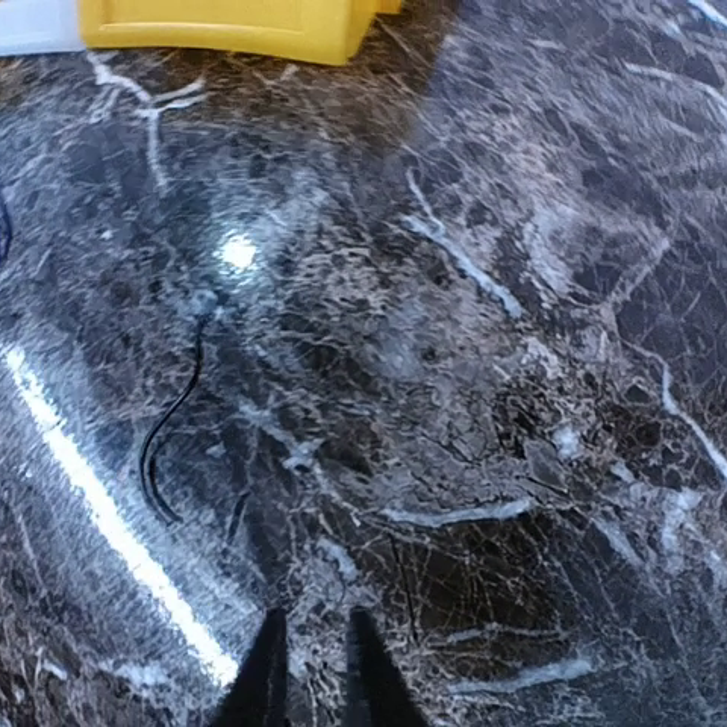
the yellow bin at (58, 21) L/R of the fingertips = Left.
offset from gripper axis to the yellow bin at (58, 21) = 11.1cm left / 14.7cm up.
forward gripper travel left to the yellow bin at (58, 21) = 15.6cm.
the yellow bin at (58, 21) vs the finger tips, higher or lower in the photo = Higher.
